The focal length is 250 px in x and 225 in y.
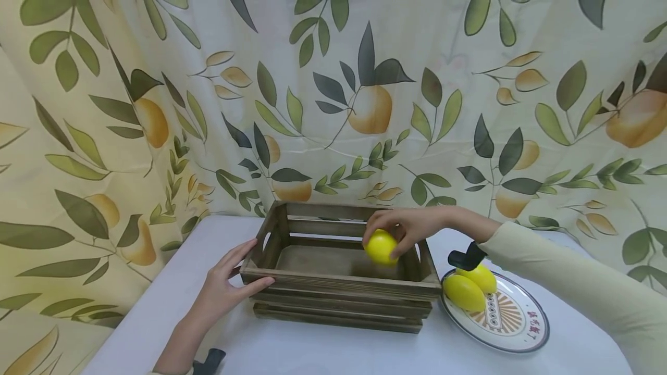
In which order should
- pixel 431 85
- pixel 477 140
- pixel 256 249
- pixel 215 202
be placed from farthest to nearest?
1. pixel 215 202
2. pixel 477 140
3. pixel 431 85
4. pixel 256 249

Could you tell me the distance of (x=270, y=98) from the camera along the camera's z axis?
1.673 feet

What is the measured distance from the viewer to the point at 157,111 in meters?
0.539

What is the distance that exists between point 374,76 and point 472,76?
17.9 centimetres

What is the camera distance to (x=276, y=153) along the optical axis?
59.5cm

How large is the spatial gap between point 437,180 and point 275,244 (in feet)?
1.371

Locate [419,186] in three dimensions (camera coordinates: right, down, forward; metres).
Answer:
(0.241, -0.004, 0.624)

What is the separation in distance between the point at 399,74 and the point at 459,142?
21.3 centimetres

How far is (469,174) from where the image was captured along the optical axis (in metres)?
0.587

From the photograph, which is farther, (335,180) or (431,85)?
(335,180)

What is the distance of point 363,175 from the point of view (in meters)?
0.626

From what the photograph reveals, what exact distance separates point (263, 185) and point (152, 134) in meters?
0.278

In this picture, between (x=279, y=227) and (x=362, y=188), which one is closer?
(x=279, y=227)

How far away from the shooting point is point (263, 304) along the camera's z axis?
44.7 cm

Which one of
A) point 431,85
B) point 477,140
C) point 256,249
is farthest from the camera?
point 477,140

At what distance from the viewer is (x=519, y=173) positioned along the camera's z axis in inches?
22.35

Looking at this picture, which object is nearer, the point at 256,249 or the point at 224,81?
the point at 256,249

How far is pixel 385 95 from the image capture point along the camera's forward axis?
51.4 cm

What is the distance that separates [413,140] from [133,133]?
551 mm

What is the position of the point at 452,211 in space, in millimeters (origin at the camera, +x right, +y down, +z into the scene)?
(189, 38, 364)

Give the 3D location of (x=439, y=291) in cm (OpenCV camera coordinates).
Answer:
(16.5, 16.3, 35.4)

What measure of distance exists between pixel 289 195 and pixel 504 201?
0.544 metres

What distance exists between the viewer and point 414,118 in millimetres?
523
